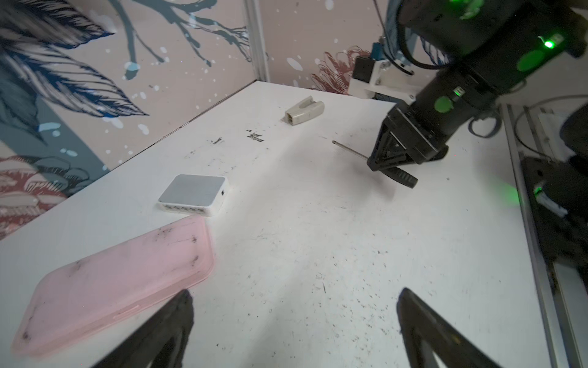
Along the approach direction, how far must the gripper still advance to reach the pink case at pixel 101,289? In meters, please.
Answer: about 0.102 m
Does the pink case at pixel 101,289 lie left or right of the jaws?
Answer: left
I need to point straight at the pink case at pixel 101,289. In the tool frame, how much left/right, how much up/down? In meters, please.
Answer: 0.220 m to the left / 0.126 m down
